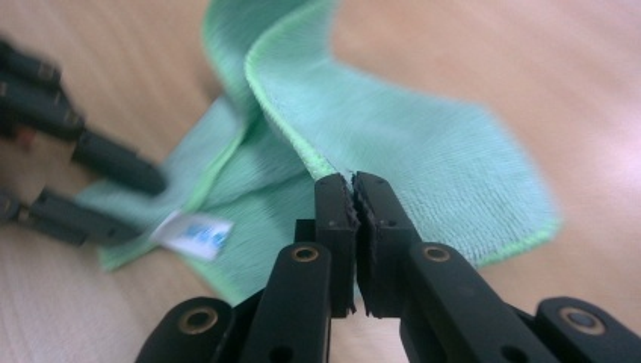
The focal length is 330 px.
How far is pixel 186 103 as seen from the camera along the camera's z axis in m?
0.207

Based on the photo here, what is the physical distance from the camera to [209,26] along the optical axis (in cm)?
18.2

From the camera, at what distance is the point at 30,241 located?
0.546 ft

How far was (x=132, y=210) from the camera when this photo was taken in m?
0.166

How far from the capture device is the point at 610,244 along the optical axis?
177 mm

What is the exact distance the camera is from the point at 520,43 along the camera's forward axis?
0.796 ft

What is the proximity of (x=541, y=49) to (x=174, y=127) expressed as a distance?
0.264 m

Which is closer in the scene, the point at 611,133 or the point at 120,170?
the point at 120,170

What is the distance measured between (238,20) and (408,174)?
12.7 centimetres

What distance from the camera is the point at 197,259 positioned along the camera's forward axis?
16.4 cm

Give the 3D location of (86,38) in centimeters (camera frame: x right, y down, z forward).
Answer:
(-16.4, -10.0, 22.9)

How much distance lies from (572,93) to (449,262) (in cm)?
22.7

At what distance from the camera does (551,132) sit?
8.19 inches

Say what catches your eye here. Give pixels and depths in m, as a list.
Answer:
- label [192,230]: 0.167 m
- cloth [422,142]: 0.177 m

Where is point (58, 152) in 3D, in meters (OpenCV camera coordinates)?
(-0.152, -0.017, 0.189)

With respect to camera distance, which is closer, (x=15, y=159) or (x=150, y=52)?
(x=15, y=159)

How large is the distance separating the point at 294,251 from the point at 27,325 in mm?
158

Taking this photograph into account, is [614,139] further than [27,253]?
Yes
